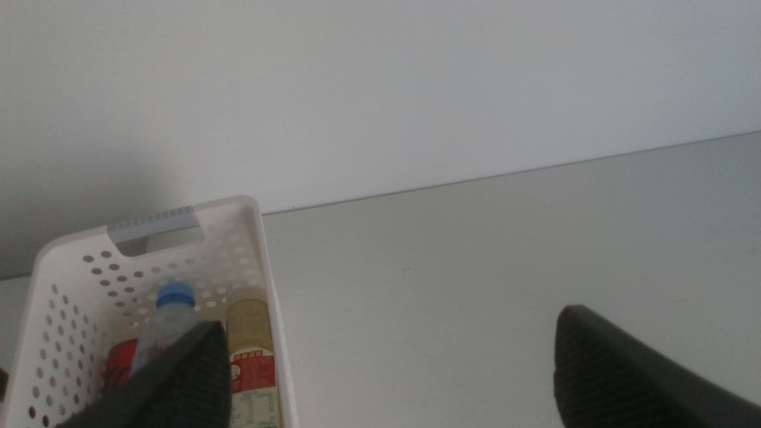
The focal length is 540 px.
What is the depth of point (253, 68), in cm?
48.3
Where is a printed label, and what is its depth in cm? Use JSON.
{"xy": [252, 362], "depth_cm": 44.8}
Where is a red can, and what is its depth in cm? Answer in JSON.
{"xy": [117, 369], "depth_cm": 47.2}
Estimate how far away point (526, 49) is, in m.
0.511
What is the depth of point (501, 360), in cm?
49.0
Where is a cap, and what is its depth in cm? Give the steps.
Location: (175, 293)
Endpoints: (157, 295), (193, 293)
Span in pixels = √((193 − 157)² + (295 − 293)²) = 36 px
True span ≈ 3.2 cm
Distance from the camera = focal length × true span / span in pixels = 540 × 3.2 / 36 = 48.0 cm
